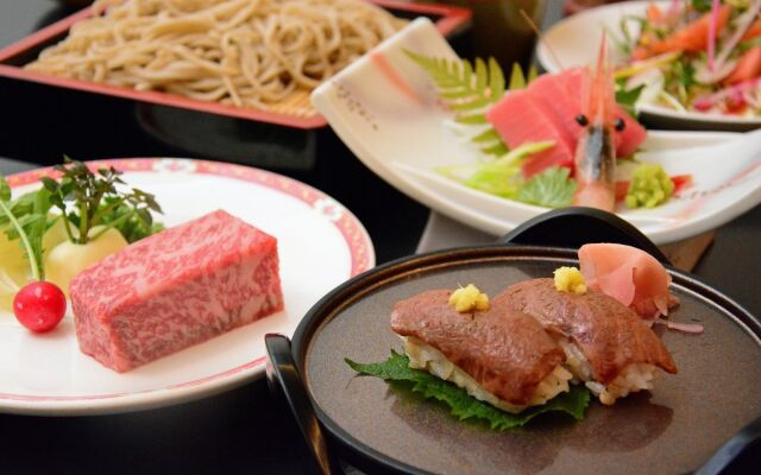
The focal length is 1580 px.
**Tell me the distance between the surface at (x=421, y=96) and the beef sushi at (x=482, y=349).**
Just about 42.4 cm.

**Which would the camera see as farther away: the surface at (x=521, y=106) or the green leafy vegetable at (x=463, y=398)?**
The farther one is the surface at (x=521, y=106).

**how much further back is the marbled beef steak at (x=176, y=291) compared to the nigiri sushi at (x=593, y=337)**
Close to 14.5 cm.

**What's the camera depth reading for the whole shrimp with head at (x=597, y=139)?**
The depth is 84.7 cm.

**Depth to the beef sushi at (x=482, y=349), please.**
Roughly 51.6 cm.

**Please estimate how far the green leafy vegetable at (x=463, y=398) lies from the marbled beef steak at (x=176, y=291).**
I'd say 18.5 cm.

